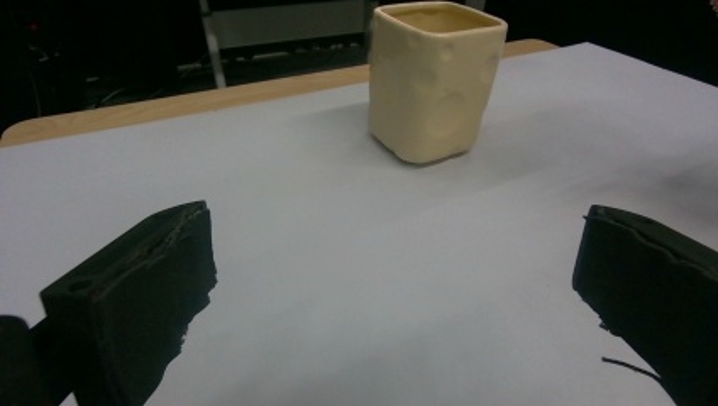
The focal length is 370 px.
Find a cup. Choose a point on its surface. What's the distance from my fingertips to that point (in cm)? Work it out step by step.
Where the fingertips would meet: pixel (390, 228), depth ~ 11.4 cm
Cup: pixel (437, 39), depth ~ 24.4 cm
Ahead = object depth - fingertip depth = 24.4 - 11.4 = 13.0 cm
Right of the fingertips ~ 4.3 cm
Down from the fingertips ~ -11.7 cm
Distance = sqrt(ahead**2 + right**2 + down**2) = sqrt(13.0**2 + 4.3**2 + (-11.7)**2) = 18.0 cm
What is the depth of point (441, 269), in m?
0.235
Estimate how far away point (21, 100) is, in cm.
110.4
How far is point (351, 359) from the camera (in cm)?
18.9
